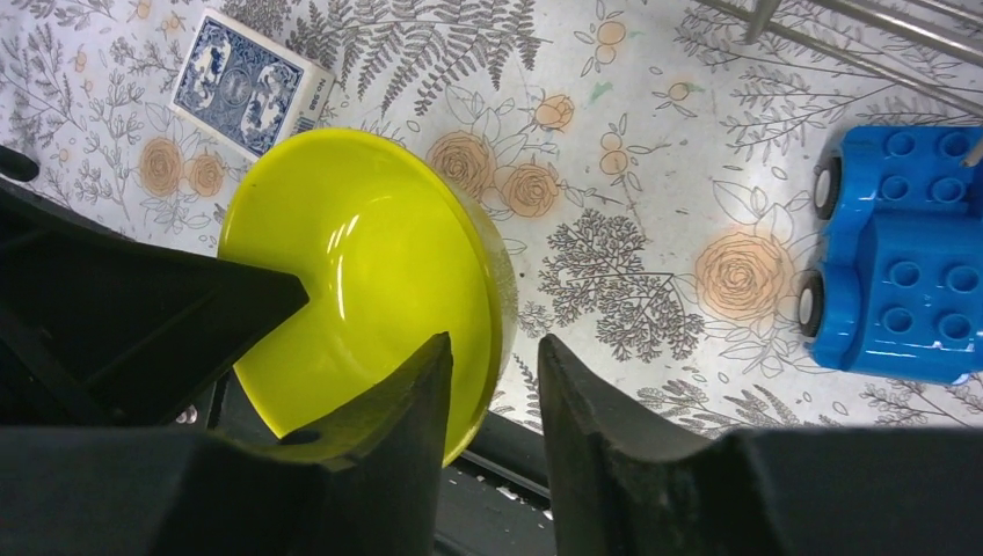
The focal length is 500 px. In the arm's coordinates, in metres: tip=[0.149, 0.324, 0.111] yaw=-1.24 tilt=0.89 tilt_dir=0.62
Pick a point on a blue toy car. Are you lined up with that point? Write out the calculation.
Blue toy car: pixel (892, 294)
Where the gripper would land if lowered vertically: (493, 345)
Gap right in the image ≈ 0.122 m
Gap up in the image ≈ 0.012 m
Image right, in the arm's axes = (cos(yaw), sin(yaw)) = (cos(-1.24), sin(-1.24)) = (0.325, -0.946)
Image up, in the arm's axes = (-sin(yaw), cos(yaw)) = (0.946, 0.325)
Move = gap right × image right + gap up × image up = 0.122 × (0.325, -0.946) + 0.012 × (0.946, 0.325) = (0.051, -0.112) m
Target = tip + move = (0.149, 0.324) + (0.051, -0.112) = (0.200, 0.212) m
Length of the move = √(0.051² + (-0.112)²) = 0.123 m
Lined up (within 0.02 m)? 0.123 ≥ 0.02, so no
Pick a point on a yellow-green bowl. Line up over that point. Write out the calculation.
Yellow-green bowl: pixel (346, 217)
Where the gripper would land if lowered vertically: (493, 345)
Gap right in the image ≈ -0.068 m
Gap up in the image ≈ 0.042 m
Image right, in the arm's axes = (cos(yaw), sin(yaw)) = (cos(-1.24), sin(-1.24)) = (0.325, -0.946)
Image up, in the arm's axes = (-sin(yaw), cos(yaw)) = (0.946, 0.325)
Move = gap right × image right + gap up × image up = -0.068 × (0.325, -0.946) + 0.042 × (0.946, 0.325) = (0.018, 0.078) m
Target = tip + move = (0.149, 0.324) + (0.018, 0.078) = (0.167, 0.402) m
Length of the move = √(0.018² + 0.078²) = 0.080 m
Lined up before moving (within 0.02 m)? 0.080 ≥ 0.02, so no
